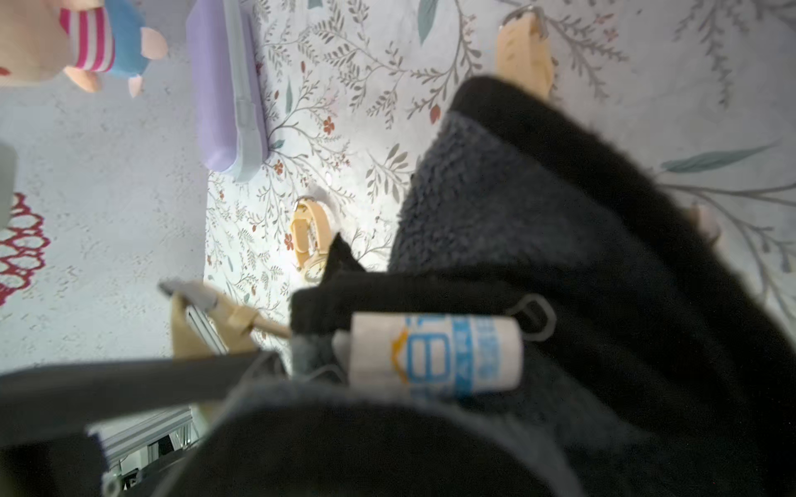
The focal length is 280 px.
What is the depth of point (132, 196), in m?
0.432
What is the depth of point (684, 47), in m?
0.110
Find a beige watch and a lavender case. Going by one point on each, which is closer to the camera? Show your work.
Beige watch: pixel (523, 61), depth: about 11.5 cm
Lavender case: pixel (233, 142), depth: about 28.0 cm
Depths: 11.5 < 28.0
Closer to the camera: beige watch
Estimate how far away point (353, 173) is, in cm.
23.4
